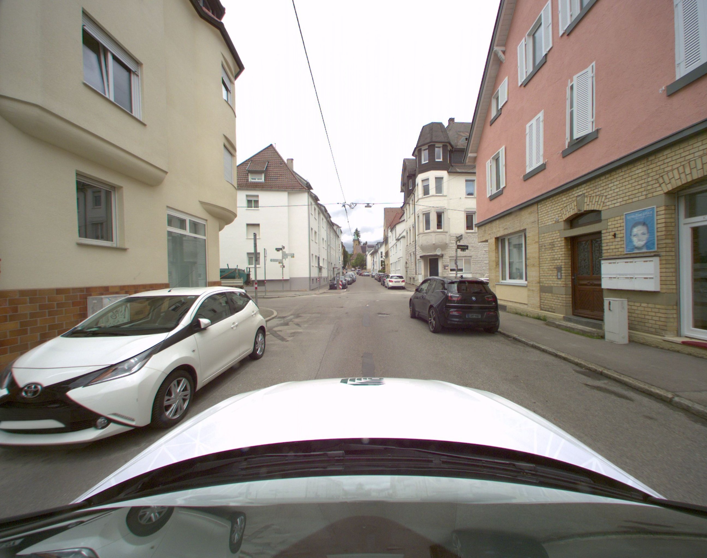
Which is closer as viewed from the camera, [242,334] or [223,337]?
[223,337]

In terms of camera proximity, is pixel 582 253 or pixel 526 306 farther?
pixel 526 306

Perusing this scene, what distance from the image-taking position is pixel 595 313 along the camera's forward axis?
22.5ft

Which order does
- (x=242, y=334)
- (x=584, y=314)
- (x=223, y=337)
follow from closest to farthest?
1. (x=223, y=337)
2. (x=242, y=334)
3. (x=584, y=314)

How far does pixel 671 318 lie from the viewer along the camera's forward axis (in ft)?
16.7

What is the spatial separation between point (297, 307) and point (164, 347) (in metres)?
11.2

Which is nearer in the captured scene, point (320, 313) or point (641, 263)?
point (641, 263)

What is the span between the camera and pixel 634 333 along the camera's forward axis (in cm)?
560

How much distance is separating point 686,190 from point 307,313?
36.1 ft

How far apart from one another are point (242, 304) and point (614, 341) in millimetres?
7797

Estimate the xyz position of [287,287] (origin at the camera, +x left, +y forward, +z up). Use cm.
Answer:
(705, 2635, -97)

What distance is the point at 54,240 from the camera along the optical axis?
4.85 metres

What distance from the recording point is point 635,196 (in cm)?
553

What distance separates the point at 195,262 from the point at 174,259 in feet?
3.19

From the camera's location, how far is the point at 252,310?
5054mm

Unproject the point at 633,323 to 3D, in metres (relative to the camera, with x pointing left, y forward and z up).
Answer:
(-5.87, 5.65, -0.96)

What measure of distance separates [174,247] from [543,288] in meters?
11.9

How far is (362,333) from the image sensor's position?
280 inches

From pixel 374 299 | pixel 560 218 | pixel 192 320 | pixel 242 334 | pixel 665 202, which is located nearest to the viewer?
pixel 192 320

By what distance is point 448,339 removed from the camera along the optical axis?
6.45m

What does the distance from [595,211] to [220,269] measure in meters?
12.2

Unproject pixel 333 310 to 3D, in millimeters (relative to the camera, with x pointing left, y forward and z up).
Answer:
(1140, 12151, -1505)

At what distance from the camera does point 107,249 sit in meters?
5.85
